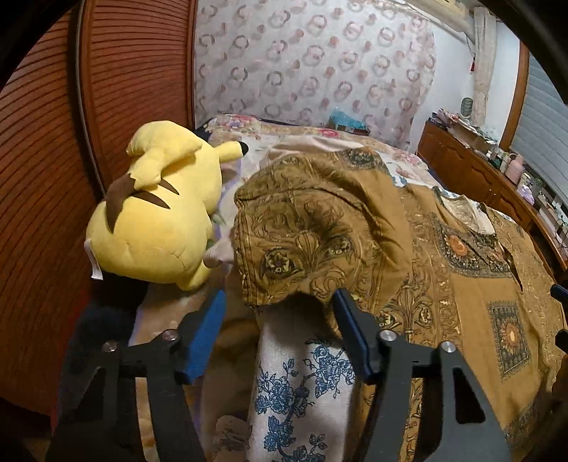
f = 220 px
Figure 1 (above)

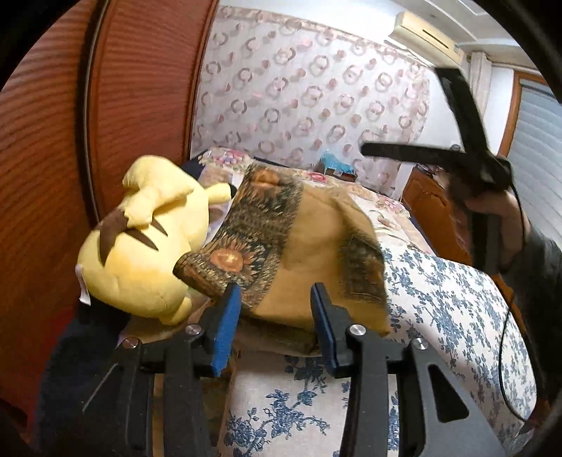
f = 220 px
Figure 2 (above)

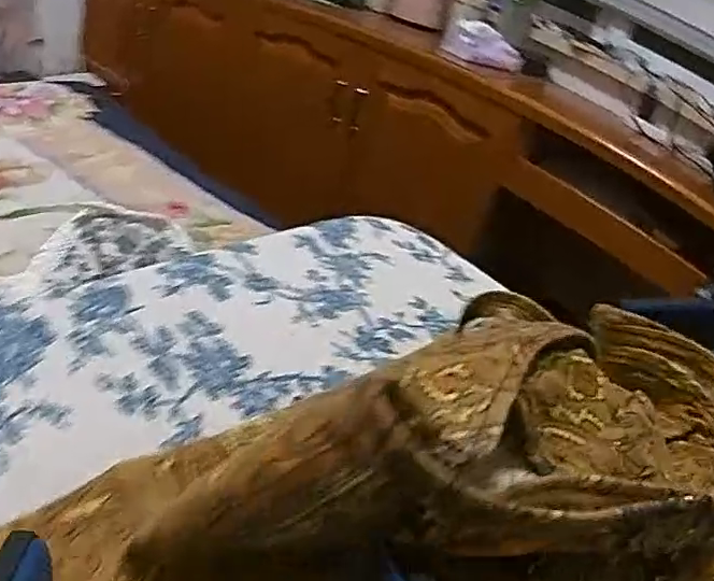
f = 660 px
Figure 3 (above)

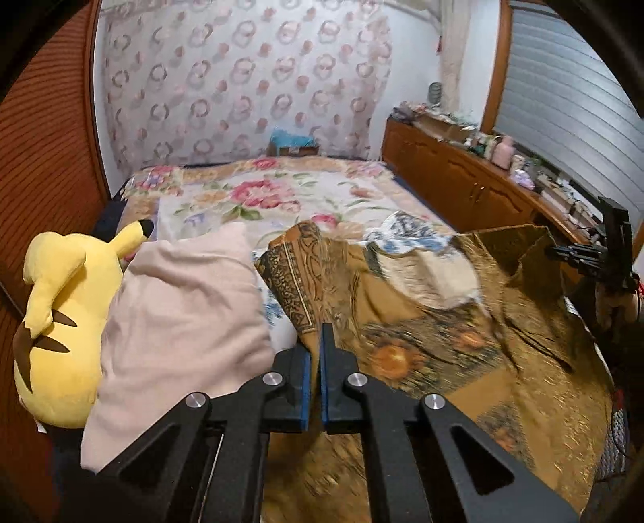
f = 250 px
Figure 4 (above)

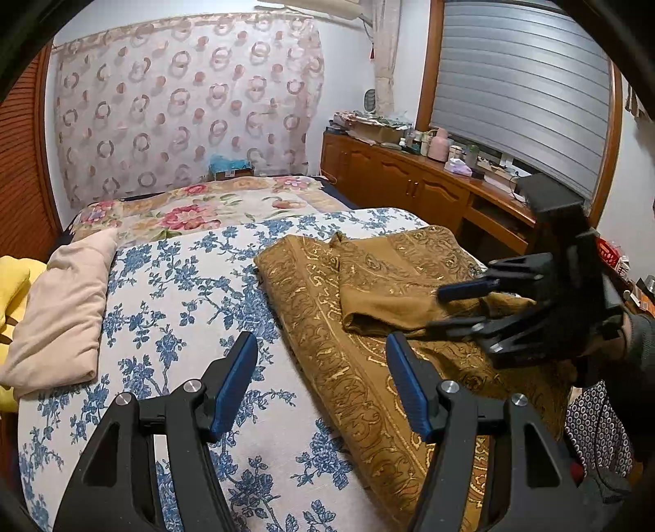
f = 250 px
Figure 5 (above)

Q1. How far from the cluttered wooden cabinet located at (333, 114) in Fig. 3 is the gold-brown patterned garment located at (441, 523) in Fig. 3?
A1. 1426 millimeters

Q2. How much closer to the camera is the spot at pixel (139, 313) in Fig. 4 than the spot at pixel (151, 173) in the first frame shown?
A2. 152 millimeters

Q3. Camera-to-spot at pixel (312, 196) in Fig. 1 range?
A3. 164 millimeters

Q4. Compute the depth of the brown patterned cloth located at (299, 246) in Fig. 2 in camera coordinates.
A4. 194 millimeters

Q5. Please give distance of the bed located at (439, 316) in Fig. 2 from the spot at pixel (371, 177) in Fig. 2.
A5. 1975 millimeters

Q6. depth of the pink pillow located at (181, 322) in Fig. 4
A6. 161 millimeters

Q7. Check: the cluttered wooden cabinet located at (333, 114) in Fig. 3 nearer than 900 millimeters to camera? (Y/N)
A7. N

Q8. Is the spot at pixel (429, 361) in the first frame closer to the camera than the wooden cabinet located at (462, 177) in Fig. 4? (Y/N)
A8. Y

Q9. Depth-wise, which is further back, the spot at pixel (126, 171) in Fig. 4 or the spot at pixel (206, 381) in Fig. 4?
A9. the spot at pixel (126, 171) in Fig. 4

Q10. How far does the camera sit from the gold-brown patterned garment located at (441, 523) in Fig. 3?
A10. 100 millimeters

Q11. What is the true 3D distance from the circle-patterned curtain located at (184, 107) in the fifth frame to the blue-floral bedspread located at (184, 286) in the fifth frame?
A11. 1826 millimeters

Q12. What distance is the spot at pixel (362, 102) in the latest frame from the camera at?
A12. 1941 millimeters

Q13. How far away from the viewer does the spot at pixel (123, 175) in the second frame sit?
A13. 551 millimeters

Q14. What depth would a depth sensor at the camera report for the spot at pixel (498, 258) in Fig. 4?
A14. 305 millimeters

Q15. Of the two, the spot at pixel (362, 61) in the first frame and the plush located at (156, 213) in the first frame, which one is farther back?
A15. the spot at pixel (362, 61) in the first frame

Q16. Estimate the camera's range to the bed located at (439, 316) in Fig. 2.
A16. 242 millimeters

